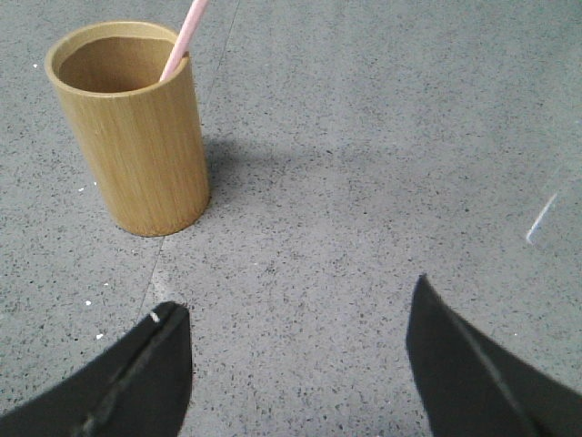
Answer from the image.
[request] How much should the hand move in the plane perpendicular to the gripper's axis to point right at the chopstick at (184, 37)? I need it in m. Reply in plain English.
[reply] Jog 0.064 meters left and 0.071 meters up.
[request] What's the forward offset of the chopstick at (184, 37) from the fingertips along the tool axis? I need it in m. Reply in plain English.
[reply] 0.179 meters or so.
